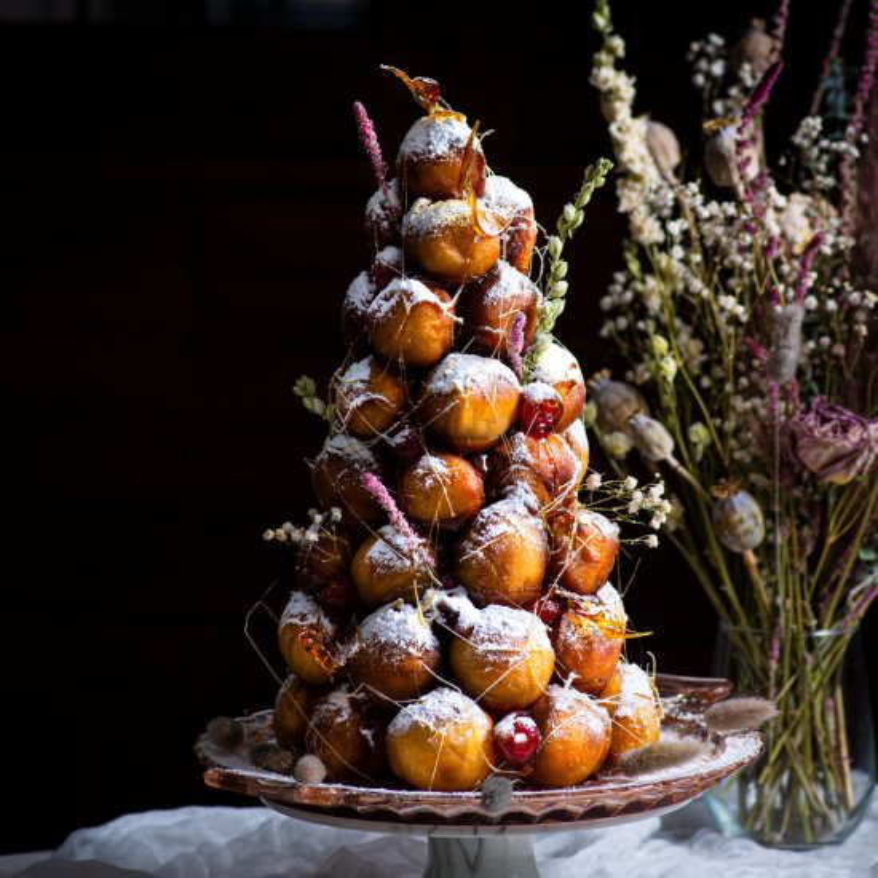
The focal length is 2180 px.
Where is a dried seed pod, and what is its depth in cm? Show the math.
Position in the image: (727, 154)
Endpoints: (714, 120), (739, 187)
Size in pixels = √((739 − 714)² + (187 − 120)²) = 72 px
True size ≈ 3.8 cm
Distance = focal length × true size ÷ size in pixels = 2180 × 3.8 ÷ 72 = 115.1 cm
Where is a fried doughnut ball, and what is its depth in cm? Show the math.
Position in the image: (502, 554)
Endpoints: (494, 602), (513, 498)
Size in pixels = √((513 − 494)² + (602 − 498)²) = 106 px
True size ≈ 4.7 cm
Distance = focal length × true size ÷ size in pixels = 2180 × 4.7 ÷ 106 = 96.7 cm
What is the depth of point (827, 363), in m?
1.224
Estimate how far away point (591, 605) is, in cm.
98.7
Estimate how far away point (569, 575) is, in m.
0.986
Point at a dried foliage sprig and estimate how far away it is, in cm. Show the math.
Position in the image: (557, 262)
Endpoints: (526, 372), (599, 158)
Size in pixels = √((599 − 526)² + (372 − 158)²) = 226 px
True size ≈ 10.5 cm
Distance = focal length × true size ÷ size in pixels = 2180 × 10.5 ÷ 226 = 101.3 cm
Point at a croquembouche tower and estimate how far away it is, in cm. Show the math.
Position in the image: (452, 511)
Endpoints: (433, 83), (465, 786)
Size in pixels = √((465 − 433)² + (786 − 83)²) = 704 px
True size ≈ 31.6 cm
Distance = focal length × true size ÷ size in pixels = 2180 × 31.6 ÷ 704 = 97.9 cm
